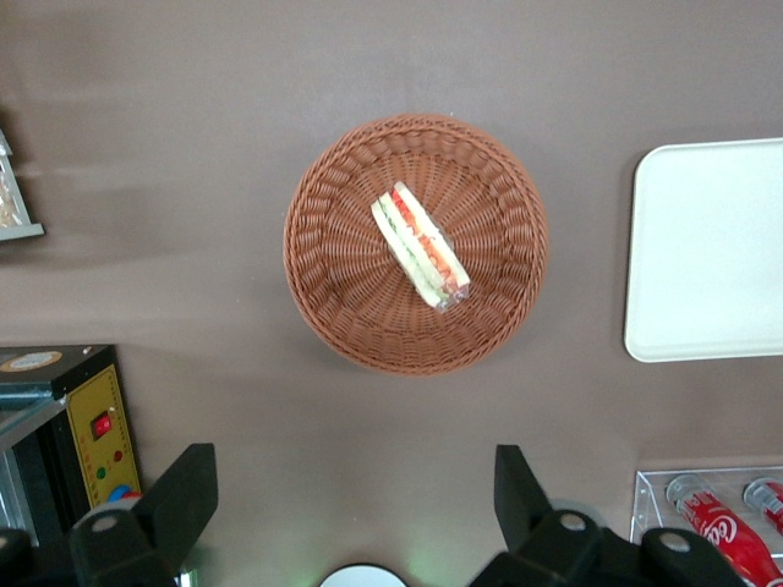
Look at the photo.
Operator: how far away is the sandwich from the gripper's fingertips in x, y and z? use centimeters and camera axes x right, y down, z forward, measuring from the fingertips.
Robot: 3.8, -10.8, 32.1
